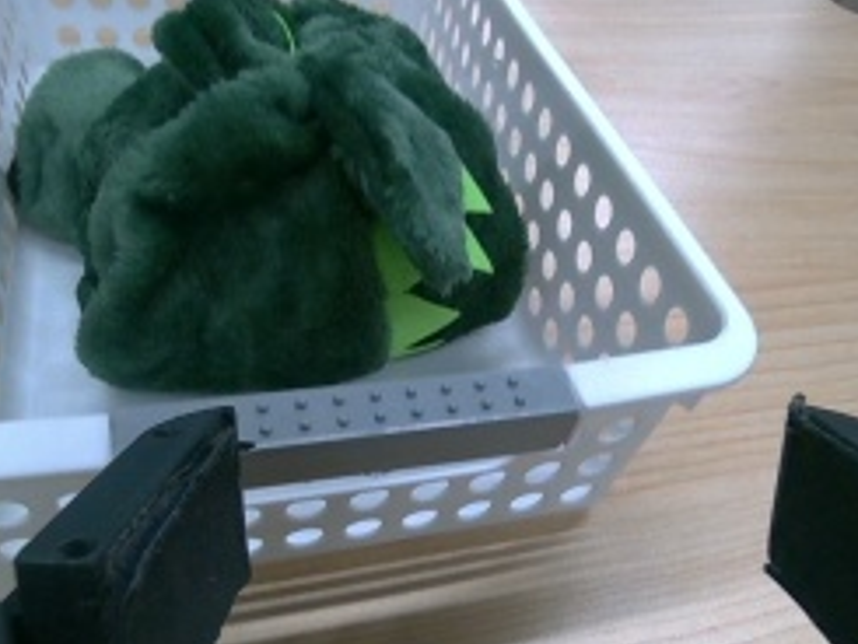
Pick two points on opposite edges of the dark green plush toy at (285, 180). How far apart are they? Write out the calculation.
Real size ≈ 10.5 cm
Opposite edges: (85, 256), (475, 110)
Size in the image = √((475 − 85)² + (256 − 110)²) = 416 px
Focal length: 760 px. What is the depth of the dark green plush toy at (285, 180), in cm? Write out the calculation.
Depth = focal length × real size ÷ size in the image = 760 × 10.5 ÷ 416 = 19.2 cm
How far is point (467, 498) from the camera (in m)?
0.184
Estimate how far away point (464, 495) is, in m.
0.181
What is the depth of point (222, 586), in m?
0.090
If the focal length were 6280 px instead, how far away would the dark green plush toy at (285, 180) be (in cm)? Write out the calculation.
Depth = focal length × real size ÷ size in the image = 6280 × 10.5 ÷ 416 = 158.5 cm
